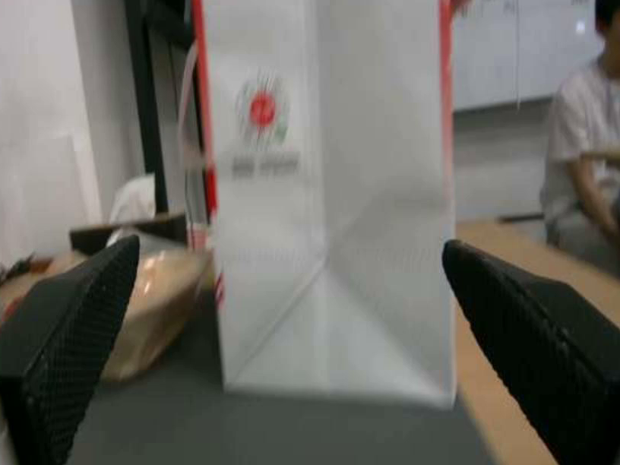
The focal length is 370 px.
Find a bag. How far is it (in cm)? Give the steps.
Pixel: (324, 50)
Opposite edges: (211, 182), (450, 179)
Size in pixels = √((450 - 211)² + (182 - 179)²) = 239 px
Physical size ≈ 19.0 cm
Distance from the camera = focal length × physical size / size in pixels = 370 × 19.0 / 239 = 29.4 cm
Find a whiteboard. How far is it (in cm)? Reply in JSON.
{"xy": [523, 33], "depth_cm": 225.8}
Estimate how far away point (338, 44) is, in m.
0.285
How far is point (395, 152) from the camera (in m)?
0.280
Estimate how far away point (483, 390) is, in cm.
30.1
